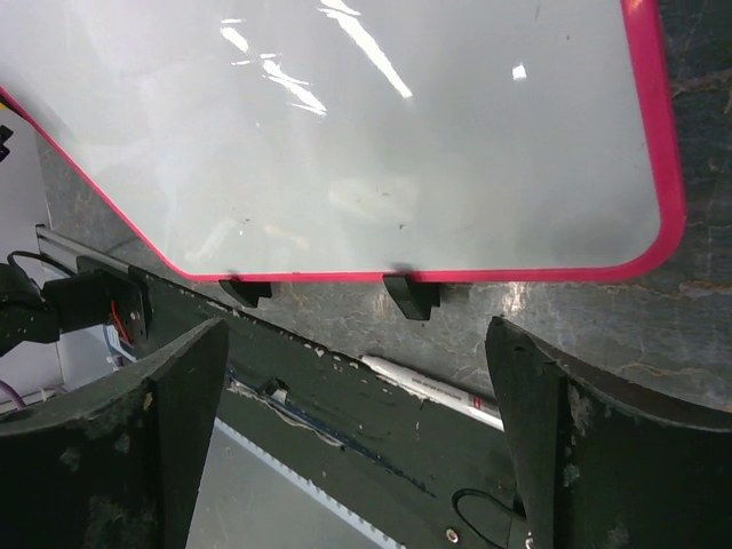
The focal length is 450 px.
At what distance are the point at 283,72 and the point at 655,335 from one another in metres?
0.172

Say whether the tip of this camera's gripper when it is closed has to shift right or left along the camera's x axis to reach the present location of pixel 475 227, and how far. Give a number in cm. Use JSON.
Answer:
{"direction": "right", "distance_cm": 4.3}

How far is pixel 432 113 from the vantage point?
13.9 cm

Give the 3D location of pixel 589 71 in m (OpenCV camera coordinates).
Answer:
(0.055, -0.050, 0.108)

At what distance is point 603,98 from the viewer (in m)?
0.111

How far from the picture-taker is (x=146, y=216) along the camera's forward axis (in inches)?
12.38

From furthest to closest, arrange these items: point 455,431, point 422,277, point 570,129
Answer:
point 455,431 → point 422,277 → point 570,129

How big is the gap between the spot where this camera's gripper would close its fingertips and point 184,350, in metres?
0.054

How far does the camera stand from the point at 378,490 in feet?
0.966

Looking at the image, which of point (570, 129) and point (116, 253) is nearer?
point (570, 129)

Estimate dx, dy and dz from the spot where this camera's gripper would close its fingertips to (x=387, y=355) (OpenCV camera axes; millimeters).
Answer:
(16, 30, 120)

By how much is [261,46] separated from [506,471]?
22.2 centimetres

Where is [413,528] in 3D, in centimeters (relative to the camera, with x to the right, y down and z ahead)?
(3.1, 16.0, 28.0)

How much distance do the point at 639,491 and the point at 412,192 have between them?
0.123 meters

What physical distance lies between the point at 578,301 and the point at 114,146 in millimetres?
265

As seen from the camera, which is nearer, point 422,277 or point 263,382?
point 422,277

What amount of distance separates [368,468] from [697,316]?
0.212 meters

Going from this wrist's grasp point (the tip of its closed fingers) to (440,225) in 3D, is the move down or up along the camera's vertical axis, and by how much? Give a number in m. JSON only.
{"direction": "up", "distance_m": 0.037}

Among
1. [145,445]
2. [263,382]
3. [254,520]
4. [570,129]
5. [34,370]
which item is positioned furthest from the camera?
[34,370]

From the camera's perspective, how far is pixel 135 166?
26.8cm

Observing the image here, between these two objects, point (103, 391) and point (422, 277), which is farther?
point (422, 277)

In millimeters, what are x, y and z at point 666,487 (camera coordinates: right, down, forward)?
(42, 29, 61)

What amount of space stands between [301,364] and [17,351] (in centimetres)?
69.2

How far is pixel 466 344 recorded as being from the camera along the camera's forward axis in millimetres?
231

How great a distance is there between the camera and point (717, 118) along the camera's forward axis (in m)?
0.148

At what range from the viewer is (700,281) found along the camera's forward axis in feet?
0.523

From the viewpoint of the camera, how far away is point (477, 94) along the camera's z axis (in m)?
0.127
